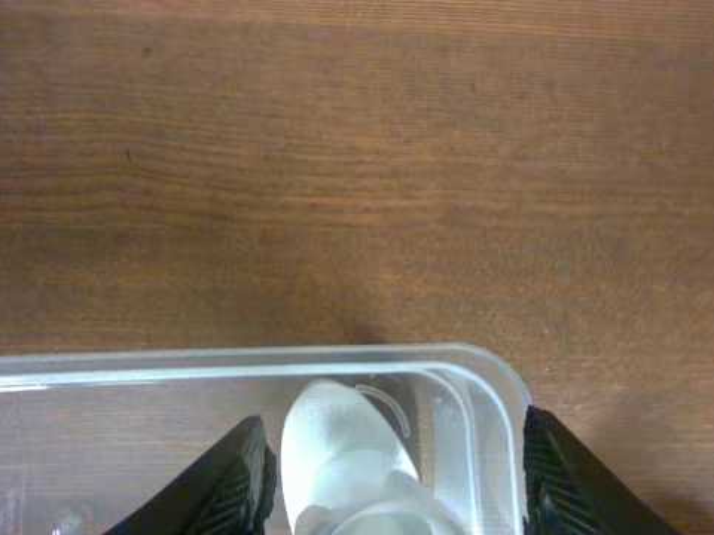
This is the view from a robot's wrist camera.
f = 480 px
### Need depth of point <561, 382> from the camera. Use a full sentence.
The range from the camera to point <561, 382> is 21.9 cm.

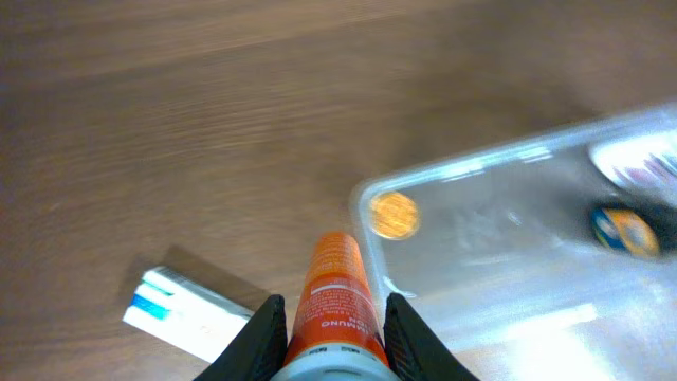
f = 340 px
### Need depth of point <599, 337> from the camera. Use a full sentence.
The range from the camera to point <599, 337> is 34.7 cm.

